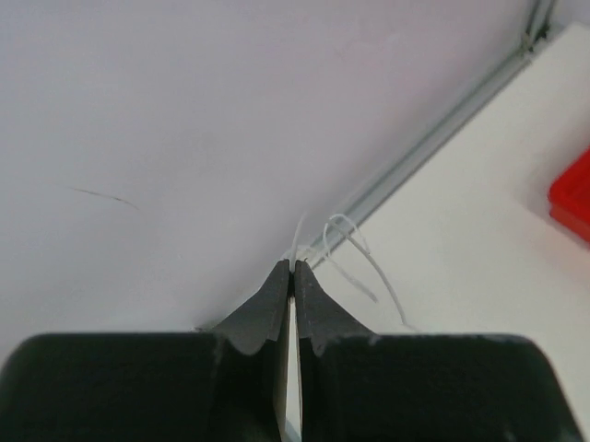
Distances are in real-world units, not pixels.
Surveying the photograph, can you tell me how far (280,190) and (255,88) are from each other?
0.507 ft

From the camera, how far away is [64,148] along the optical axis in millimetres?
258

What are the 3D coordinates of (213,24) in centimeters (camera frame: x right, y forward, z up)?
(-6.2, 26.7, 15.1)

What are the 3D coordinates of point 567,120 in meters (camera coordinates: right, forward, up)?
(0.376, 0.496, 0.148)

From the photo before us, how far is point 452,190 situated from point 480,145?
0.081 m

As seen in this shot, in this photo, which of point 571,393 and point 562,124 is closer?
point 571,393

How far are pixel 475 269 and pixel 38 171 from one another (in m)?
0.478

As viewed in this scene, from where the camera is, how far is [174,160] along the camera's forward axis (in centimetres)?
32.9

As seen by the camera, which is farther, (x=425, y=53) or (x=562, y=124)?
(x=562, y=124)

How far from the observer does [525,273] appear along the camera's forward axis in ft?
1.471

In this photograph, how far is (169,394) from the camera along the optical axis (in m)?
0.030

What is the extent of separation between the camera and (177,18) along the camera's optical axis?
0.817ft

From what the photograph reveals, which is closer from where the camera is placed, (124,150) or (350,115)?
(124,150)

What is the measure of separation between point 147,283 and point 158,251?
0.164 feet

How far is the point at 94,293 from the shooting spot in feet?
1.233

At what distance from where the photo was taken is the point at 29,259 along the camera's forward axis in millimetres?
300

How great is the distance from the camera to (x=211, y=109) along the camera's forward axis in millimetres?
317
